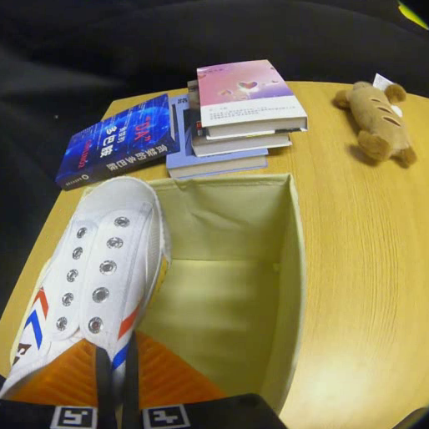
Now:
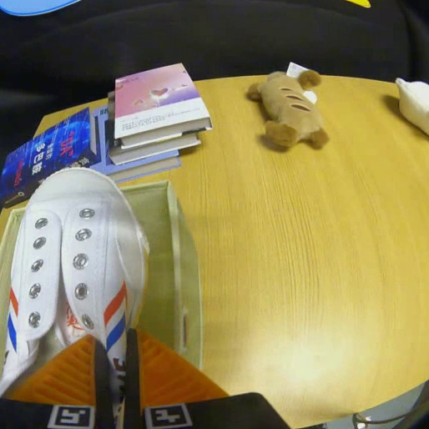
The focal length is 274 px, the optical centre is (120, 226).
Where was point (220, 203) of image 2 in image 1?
[310, 211]
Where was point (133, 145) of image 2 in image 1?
[219, 137]
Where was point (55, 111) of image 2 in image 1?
[126, 97]
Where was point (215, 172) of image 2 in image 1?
[305, 177]
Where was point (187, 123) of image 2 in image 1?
[281, 121]
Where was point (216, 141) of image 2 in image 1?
[306, 145]
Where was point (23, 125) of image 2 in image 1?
[90, 108]
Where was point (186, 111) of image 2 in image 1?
[280, 108]
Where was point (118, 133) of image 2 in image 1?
[205, 122]
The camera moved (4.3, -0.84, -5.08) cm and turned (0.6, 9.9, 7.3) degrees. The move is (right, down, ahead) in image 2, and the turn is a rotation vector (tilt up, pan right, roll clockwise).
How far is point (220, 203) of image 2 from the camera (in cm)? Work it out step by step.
Same point in image 1: (310, 211)
Lens distortion: too large to triangulate
Estimated depth ~ 40.2 cm
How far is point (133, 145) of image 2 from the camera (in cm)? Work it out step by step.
Same point in image 1: (219, 137)
Lens distortion: too large to triangulate
Estimated depth ~ 44.0 cm
